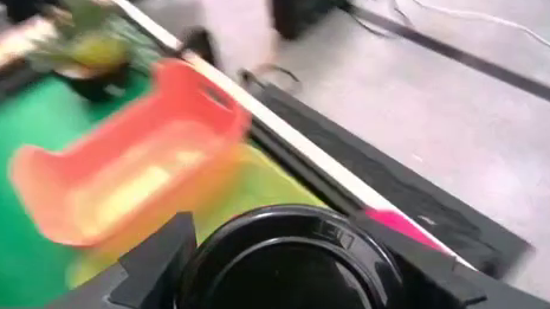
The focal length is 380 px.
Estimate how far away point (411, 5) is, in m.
1.941
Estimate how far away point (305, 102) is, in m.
1.653
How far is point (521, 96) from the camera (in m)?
1.479
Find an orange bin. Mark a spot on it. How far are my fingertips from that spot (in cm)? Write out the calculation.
Where the fingertips would meet: at (276, 229), depth ≈ 10.9 cm
Orange bin: at (105, 190), depth ≈ 42.5 cm
Ahead = object depth − fingertip depth = 42.5 − 10.9 = 31.6 cm
Right of the fingertips ≈ -15.9 cm
Down from the fingertips ≈ 1.0 cm
Total distance = √(ahead² + right² + down²) = √(31.6² + (-15.9)² + 1.0²) = 35.4 cm
